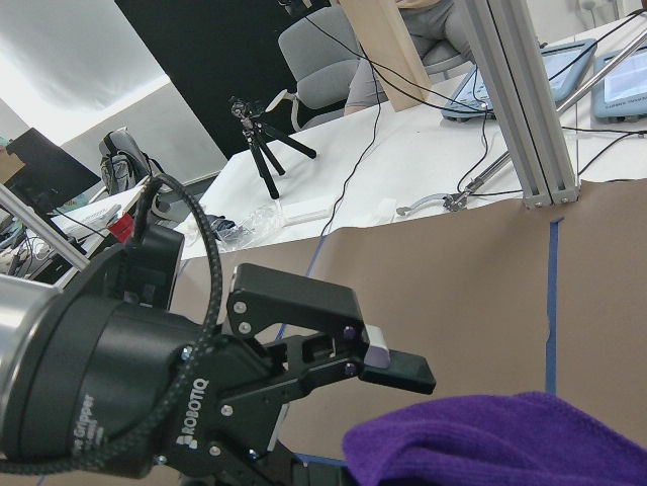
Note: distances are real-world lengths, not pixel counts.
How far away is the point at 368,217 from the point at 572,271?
0.52 meters

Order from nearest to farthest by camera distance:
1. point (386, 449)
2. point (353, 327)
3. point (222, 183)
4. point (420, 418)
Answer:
point (386, 449)
point (420, 418)
point (353, 327)
point (222, 183)

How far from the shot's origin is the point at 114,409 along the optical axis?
0.20 m

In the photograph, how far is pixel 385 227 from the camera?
2.632 ft

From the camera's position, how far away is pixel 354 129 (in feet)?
4.59

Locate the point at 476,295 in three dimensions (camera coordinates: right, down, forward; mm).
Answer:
(195, 69, 599)

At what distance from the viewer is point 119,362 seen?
0.21m

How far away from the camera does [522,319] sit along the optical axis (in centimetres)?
54.1

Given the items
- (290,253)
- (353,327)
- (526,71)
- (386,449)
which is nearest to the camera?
(386,449)

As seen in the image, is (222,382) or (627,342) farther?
(627,342)

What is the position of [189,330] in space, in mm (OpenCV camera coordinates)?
(-66, 43, 227)

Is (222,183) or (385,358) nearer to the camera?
(385,358)

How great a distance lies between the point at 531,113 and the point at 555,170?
0.298 feet

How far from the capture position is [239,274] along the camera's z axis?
0.753 ft

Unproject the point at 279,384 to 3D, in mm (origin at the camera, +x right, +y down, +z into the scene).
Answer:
(-22, 69, 227)

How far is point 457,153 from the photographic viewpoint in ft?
3.39

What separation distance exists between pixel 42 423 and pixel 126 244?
0.12 m

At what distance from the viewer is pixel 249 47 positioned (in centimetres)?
257.7

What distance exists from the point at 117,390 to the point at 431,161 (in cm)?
95.7

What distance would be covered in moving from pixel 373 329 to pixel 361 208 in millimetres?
850

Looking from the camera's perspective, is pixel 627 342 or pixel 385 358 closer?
pixel 385 358

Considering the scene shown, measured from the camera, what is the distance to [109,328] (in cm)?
21.5

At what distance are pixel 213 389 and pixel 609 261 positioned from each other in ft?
1.61
